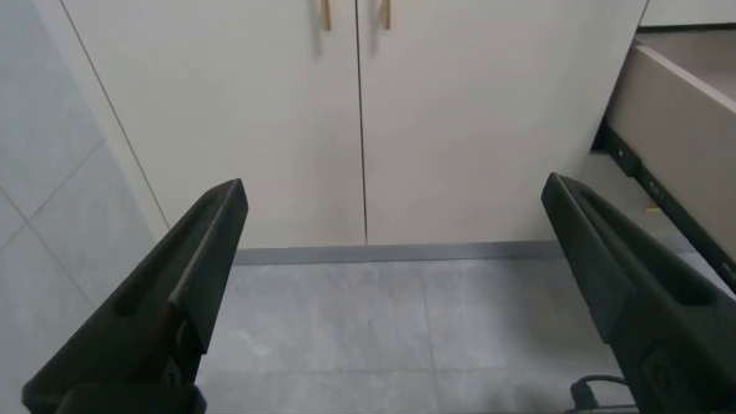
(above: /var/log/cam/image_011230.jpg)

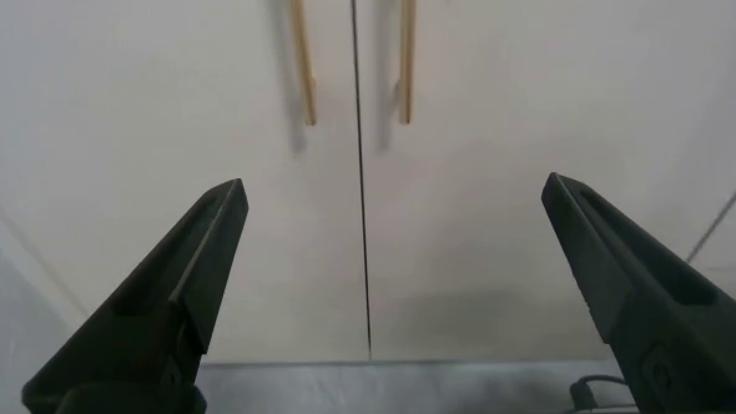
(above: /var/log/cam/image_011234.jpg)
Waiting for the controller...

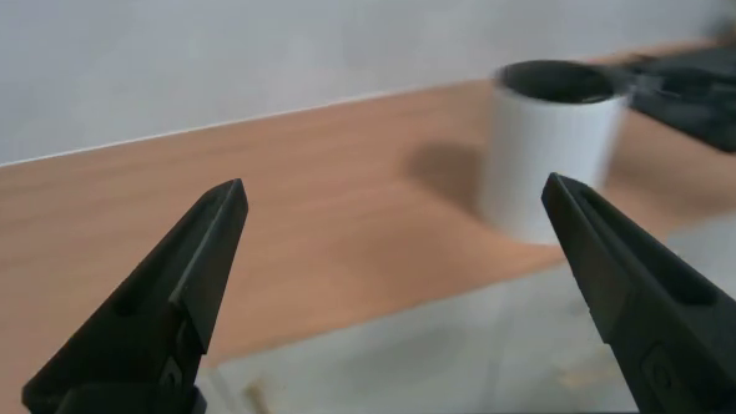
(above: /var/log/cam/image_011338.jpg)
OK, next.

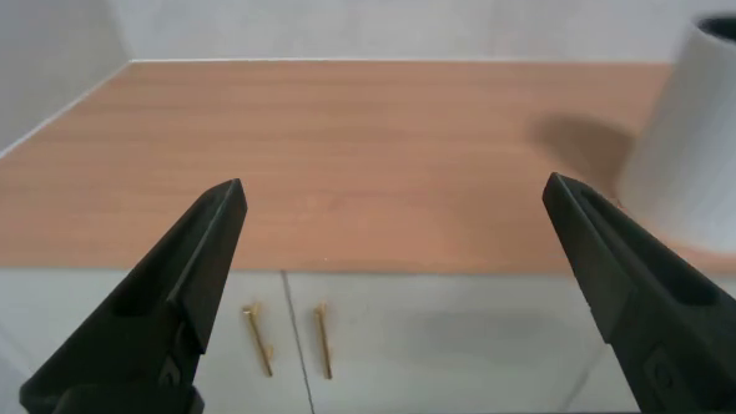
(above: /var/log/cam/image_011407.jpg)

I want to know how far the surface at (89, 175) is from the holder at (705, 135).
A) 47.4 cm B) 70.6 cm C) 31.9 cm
B
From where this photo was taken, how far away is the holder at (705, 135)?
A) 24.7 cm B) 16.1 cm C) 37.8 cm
C
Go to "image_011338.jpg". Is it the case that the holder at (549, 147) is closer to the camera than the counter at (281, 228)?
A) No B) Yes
B
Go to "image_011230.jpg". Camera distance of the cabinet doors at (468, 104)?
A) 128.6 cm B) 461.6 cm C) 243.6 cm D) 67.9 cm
D
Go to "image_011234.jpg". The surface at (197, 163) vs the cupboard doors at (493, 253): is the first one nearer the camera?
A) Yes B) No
A
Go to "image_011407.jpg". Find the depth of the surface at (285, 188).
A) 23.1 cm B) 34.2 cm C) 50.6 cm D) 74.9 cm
C
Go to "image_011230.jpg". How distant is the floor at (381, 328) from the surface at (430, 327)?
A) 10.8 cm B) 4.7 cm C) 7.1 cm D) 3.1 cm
A
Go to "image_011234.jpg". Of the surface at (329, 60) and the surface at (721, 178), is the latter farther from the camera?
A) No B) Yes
B
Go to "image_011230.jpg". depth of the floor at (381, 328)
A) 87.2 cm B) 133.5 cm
A
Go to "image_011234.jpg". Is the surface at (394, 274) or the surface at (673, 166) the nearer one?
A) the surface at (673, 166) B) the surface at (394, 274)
A
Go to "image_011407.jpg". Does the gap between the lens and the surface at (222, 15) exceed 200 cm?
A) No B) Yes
A
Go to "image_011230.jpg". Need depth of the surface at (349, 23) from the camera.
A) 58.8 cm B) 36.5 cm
A
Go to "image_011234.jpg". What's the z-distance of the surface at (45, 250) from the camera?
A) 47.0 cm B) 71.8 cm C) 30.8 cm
A
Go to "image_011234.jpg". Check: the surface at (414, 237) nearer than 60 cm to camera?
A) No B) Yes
B
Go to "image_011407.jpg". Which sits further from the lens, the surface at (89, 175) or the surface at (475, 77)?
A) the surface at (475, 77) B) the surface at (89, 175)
A
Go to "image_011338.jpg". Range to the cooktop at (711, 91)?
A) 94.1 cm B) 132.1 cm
A
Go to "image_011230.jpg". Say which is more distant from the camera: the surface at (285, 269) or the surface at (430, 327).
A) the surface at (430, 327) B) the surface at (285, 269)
B
